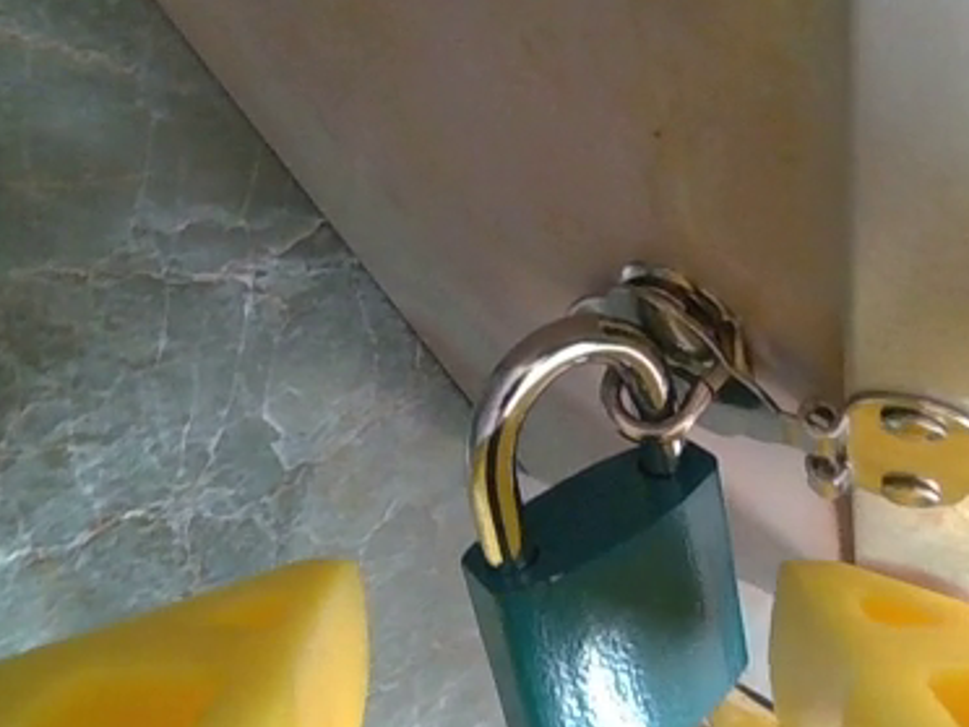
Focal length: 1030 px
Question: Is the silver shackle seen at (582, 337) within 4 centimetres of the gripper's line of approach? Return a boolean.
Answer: true

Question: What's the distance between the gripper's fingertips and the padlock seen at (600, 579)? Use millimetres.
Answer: 4

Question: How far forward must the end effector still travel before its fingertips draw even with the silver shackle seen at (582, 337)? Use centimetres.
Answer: 1.2

